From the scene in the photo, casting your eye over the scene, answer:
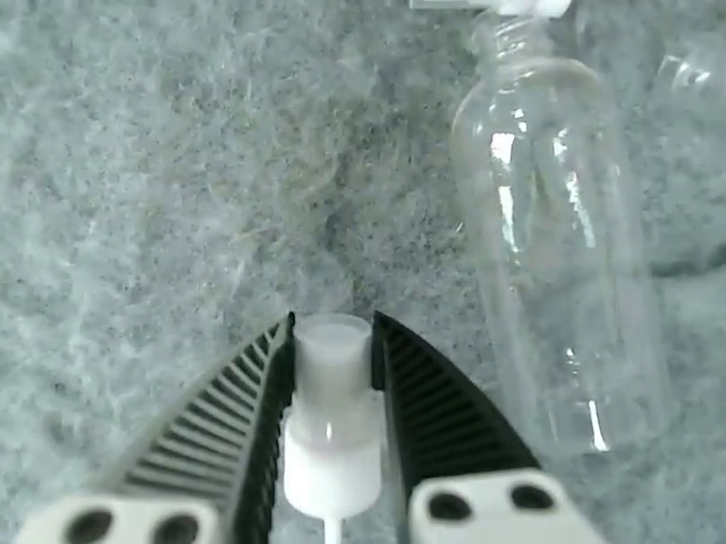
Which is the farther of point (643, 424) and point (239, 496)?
point (643, 424)

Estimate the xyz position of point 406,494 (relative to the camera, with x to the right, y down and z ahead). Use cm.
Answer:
(0.7, 3.4, 7.9)

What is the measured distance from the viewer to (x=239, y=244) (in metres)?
0.155

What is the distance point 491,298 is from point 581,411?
44 mm

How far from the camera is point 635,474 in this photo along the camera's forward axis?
0.158 m

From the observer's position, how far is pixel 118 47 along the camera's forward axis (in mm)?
150

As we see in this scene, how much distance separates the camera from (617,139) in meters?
0.143

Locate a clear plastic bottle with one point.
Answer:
(556, 249)

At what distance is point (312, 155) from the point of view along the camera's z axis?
0.493ft

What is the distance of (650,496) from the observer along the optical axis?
0.159m

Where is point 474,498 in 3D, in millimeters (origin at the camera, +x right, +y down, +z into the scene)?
(16, 32, 74)

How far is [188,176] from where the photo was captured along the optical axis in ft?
0.504

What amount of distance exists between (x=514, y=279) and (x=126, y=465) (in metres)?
0.111

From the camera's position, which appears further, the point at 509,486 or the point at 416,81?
the point at 416,81

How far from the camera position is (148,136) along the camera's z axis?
0.153 m

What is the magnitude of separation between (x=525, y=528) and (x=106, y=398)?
142 mm

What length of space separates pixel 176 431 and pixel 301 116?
9.5 cm

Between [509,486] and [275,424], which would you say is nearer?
[509,486]
